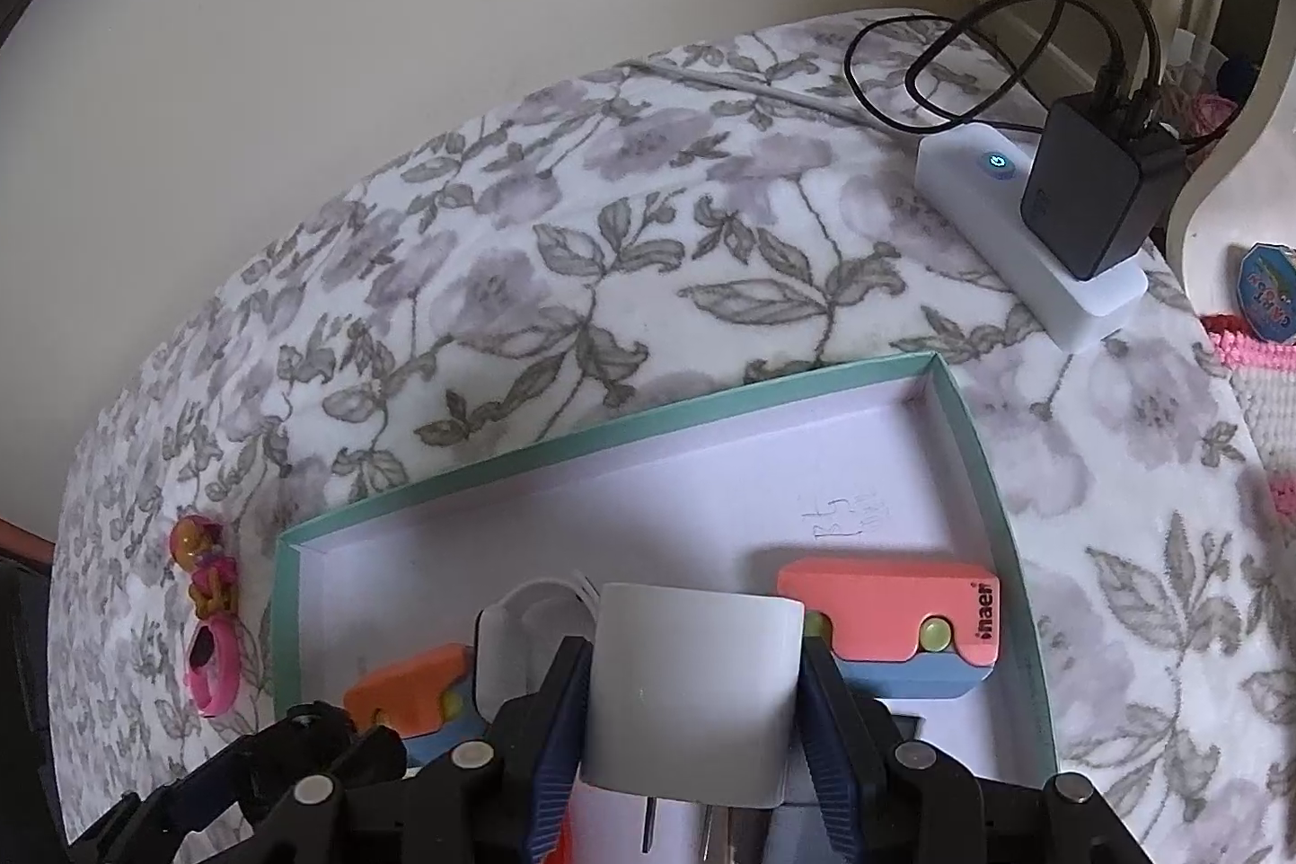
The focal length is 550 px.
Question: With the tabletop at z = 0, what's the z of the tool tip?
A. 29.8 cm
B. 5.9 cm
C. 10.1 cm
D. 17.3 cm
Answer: B

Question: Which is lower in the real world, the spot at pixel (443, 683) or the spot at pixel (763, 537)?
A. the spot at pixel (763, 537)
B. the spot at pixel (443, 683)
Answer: A

